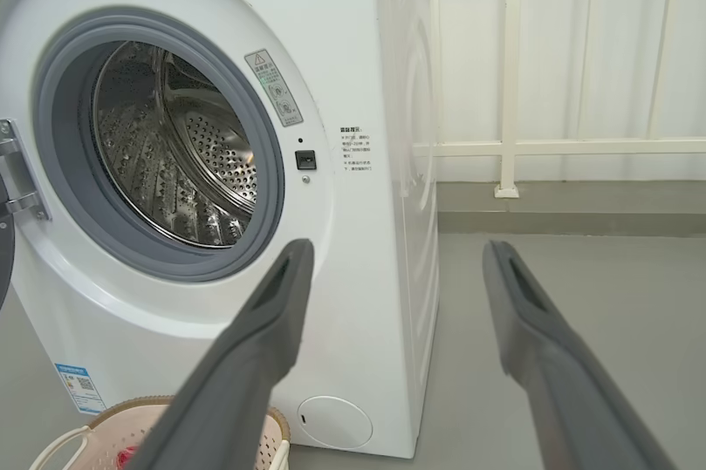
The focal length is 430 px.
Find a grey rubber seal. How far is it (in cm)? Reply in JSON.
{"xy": [173, 260], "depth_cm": 57.1}
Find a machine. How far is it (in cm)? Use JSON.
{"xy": [161, 119], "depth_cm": 78.3}
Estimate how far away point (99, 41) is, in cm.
45.6
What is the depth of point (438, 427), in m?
0.634
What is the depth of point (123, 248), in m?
0.561
